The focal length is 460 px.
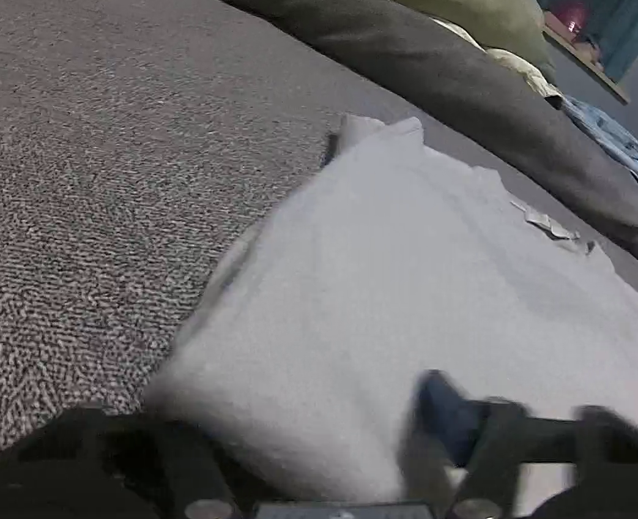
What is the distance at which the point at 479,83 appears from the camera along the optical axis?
0.536 m

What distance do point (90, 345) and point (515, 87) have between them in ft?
1.988

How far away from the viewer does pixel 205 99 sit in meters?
0.284

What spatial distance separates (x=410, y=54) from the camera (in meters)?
0.529

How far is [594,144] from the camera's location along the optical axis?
0.601 m

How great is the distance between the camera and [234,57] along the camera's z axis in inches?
14.75

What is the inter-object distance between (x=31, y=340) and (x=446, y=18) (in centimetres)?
80.8

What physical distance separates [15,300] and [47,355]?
0.90 inches

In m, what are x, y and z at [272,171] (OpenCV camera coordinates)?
(-0.026, -0.050, 0.253)

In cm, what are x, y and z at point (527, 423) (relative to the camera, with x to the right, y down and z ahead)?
(4.5, 3.5, 8.6)

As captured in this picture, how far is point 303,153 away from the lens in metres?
0.290

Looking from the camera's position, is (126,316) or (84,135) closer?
(126,316)

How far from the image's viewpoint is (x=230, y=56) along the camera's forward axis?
37.3cm

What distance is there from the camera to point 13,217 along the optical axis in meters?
0.141

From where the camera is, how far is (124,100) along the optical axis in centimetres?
23.7

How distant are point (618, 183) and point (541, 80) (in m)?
0.308

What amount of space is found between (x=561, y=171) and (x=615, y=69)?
204.2cm

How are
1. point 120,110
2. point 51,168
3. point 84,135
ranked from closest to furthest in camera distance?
1. point 51,168
2. point 84,135
3. point 120,110

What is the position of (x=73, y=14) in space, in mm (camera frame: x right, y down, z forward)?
(-208, -205, 300)

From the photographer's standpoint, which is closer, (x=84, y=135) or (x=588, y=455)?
(x=588, y=455)

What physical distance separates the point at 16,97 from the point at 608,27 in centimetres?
284.2

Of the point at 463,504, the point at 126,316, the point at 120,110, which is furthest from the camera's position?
the point at 120,110
